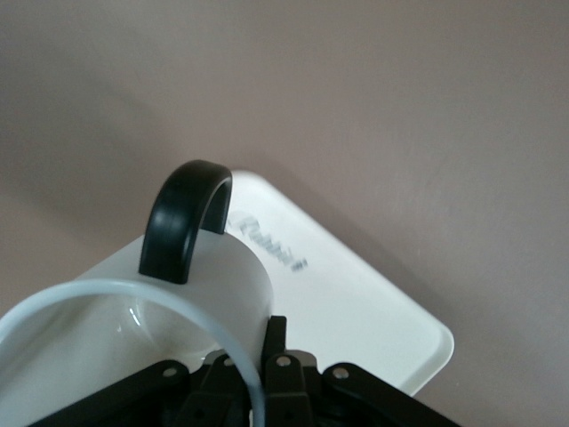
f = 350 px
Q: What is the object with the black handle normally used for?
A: Holding drinks
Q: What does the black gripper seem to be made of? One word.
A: Plastic
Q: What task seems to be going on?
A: Moving or placing a mug
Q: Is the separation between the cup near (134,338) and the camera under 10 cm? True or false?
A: false
